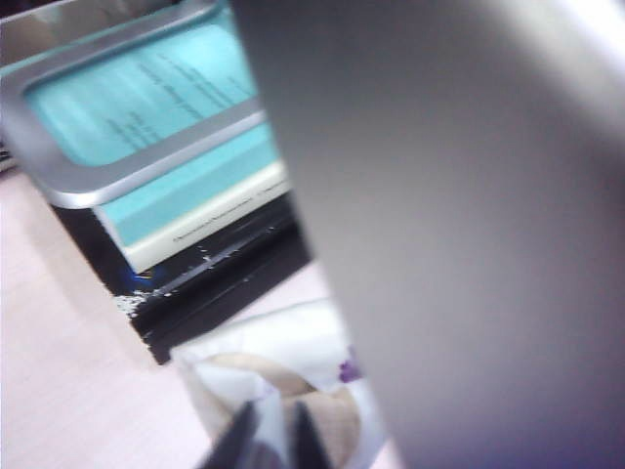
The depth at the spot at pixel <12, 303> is 31.1 cm.
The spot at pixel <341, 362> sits 10.7 cm from the camera.
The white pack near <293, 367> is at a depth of 10.4 cm.
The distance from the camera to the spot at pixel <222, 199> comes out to 28.1 cm.
